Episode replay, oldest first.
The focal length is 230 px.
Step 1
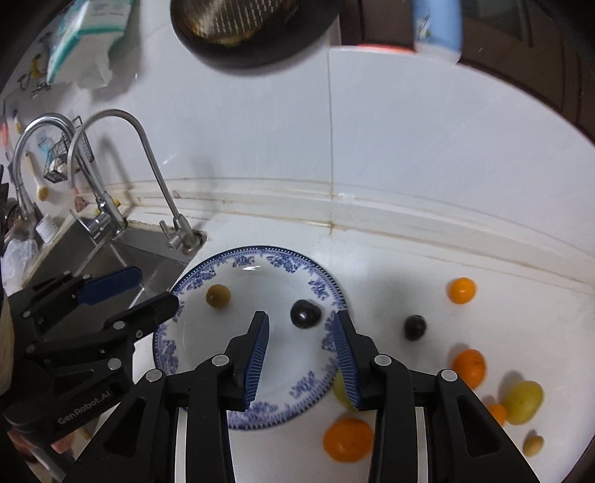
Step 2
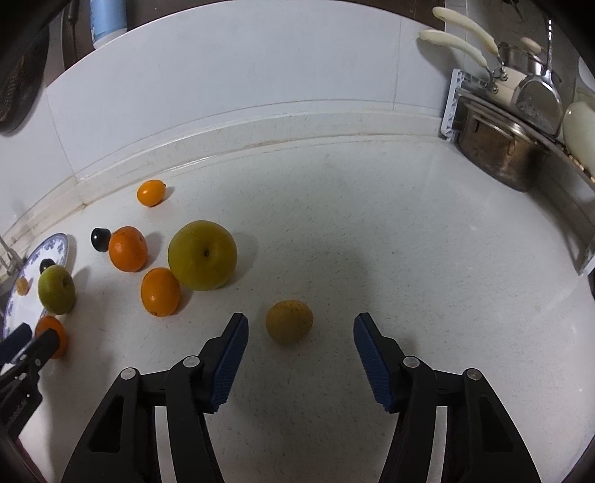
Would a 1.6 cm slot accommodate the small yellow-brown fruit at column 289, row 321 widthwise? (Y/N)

N

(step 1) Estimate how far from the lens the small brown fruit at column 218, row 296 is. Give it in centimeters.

about 23.5 cm

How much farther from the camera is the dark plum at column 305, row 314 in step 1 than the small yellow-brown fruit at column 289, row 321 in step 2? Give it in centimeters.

9.2 cm

